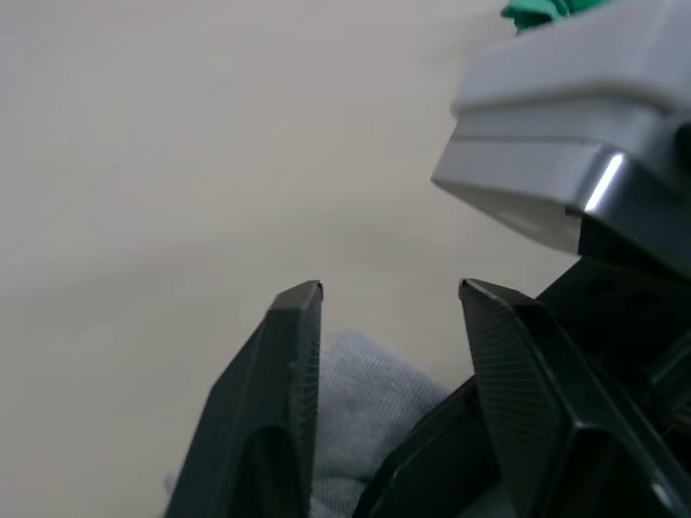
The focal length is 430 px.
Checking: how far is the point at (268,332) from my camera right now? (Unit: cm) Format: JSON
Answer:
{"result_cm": 7.2}
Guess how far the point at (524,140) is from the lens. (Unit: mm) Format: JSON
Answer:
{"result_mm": 68}
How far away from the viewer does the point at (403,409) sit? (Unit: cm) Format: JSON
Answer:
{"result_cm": 11.3}
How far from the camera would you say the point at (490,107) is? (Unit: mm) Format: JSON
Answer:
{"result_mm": 75}
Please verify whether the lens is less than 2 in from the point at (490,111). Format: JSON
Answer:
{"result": false}
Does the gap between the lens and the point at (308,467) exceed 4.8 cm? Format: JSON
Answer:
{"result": true}
